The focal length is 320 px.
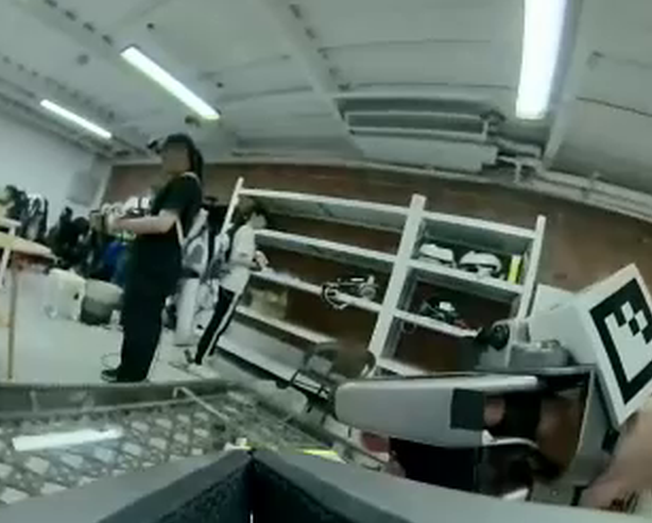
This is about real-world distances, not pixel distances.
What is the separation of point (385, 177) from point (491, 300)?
169.6cm

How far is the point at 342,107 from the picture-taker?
2.98m

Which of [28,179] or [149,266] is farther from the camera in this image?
[28,179]

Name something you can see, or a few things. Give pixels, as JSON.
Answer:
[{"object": "seat", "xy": [62, 443]}]

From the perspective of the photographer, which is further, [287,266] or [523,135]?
[287,266]

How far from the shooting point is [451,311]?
252.9 cm

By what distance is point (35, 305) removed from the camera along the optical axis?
2.32 meters

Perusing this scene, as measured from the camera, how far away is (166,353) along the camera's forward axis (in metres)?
2.54

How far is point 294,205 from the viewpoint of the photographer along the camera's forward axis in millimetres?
3407

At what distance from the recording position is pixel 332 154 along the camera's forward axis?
3.82 m

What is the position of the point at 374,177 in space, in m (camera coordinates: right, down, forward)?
(0.560, -0.940, 3.627)

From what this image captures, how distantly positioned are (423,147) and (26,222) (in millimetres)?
5197

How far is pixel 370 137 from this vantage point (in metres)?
3.16

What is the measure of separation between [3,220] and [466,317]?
4.48 m

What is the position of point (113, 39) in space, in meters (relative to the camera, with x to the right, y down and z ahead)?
(-2.038, -2.389, 2.491)

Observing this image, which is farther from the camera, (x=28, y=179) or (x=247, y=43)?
(x=28, y=179)

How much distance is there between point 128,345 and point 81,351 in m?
0.81

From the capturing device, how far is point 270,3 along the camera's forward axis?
1907 millimetres
